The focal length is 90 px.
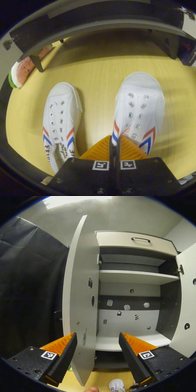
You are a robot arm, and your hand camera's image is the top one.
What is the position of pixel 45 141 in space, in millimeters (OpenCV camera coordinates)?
(-104, 87, 130)

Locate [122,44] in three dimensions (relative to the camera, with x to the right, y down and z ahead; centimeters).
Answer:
(7.3, -21.0, 25.2)

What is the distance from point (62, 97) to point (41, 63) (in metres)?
0.30

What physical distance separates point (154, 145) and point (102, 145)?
0.320ft

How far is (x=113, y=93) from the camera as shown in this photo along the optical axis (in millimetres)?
180

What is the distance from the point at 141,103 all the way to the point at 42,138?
23.7 centimetres

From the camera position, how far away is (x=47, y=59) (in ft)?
1.05

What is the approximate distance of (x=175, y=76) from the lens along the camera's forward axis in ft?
0.52

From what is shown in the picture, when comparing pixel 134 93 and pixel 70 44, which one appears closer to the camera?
pixel 134 93

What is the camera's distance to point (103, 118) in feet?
0.54

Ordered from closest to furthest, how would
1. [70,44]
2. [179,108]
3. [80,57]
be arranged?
[179,108] → [80,57] → [70,44]

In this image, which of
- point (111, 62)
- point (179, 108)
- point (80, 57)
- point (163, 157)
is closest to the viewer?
point (163, 157)

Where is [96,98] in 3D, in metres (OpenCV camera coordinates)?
(-0.002, 0.001, 0.184)

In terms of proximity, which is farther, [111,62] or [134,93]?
[111,62]

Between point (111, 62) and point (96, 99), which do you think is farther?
point (111, 62)

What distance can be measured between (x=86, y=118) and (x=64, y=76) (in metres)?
0.15

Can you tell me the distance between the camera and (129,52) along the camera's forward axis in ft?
0.74

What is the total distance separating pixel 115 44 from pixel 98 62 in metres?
0.12

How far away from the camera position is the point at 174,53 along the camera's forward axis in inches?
6.45

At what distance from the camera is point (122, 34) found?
0.949 feet

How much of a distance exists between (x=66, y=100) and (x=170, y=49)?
31.0 cm

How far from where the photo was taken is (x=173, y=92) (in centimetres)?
14.6

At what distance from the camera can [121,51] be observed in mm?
233
